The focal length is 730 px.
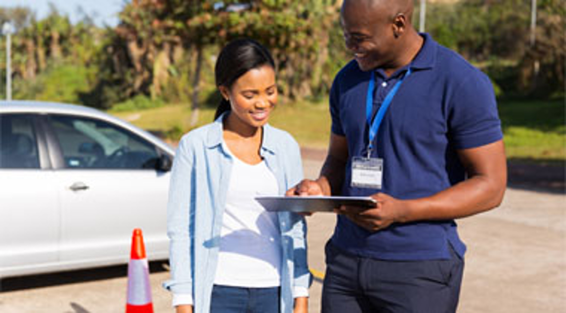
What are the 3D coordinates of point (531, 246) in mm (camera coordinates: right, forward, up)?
(2727, 8000, -988)

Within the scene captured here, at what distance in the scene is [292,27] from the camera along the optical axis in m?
21.8

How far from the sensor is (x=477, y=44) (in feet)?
183

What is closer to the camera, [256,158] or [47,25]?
[256,158]

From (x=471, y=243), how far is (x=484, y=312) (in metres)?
2.64

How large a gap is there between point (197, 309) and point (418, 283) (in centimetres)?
80

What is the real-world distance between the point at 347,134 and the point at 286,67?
34.7 metres

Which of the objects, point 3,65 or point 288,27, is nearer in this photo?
point 288,27

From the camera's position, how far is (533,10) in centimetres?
4797

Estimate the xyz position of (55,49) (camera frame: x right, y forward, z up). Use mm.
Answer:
(-16282, 52062, 7612)

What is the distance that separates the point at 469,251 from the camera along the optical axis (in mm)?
7676

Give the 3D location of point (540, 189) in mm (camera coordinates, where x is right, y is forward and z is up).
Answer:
(4570, 12930, -580)

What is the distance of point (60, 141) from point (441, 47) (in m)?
4.56

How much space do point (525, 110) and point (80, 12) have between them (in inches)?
1453

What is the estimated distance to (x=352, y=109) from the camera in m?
2.43

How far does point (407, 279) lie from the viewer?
7.57 ft

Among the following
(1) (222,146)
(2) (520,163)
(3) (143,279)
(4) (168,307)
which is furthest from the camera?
(2) (520,163)

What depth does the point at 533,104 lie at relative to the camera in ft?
113

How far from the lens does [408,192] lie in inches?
89.6

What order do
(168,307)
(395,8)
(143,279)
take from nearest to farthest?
(395,8) < (143,279) < (168,307)

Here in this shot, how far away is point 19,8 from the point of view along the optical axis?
63938 mm

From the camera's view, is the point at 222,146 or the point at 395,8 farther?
the point at 222,146

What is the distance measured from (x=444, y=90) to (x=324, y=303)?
0.86 metres
